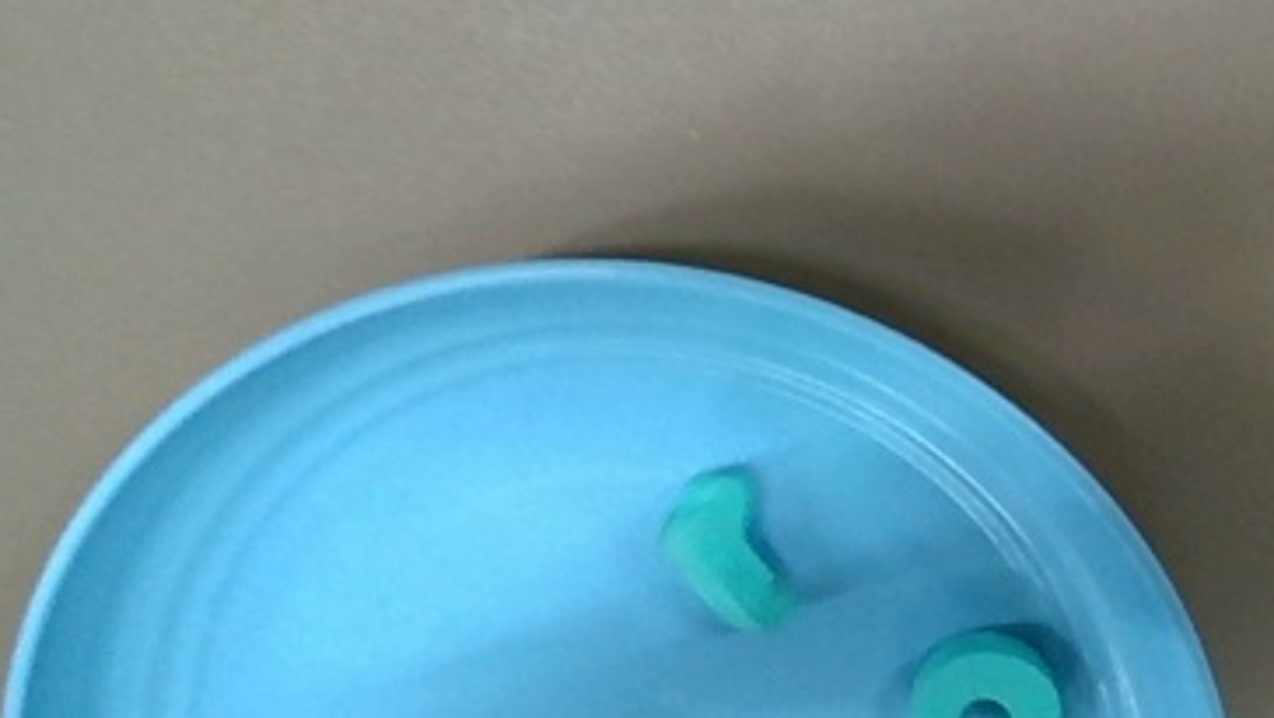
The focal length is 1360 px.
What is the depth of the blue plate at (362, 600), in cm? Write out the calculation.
Real size ≈ 18.9 cm
Edges: (8, 716), (1219, 716)
Apparent size = 1219 − 8 = 1211 px
Depth = focal length × real size / apparent size = 1360 × 18.9 / 1211 = 21.2 cm
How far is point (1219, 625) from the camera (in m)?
0.23
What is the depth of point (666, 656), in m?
0.23
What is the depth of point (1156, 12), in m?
0.21
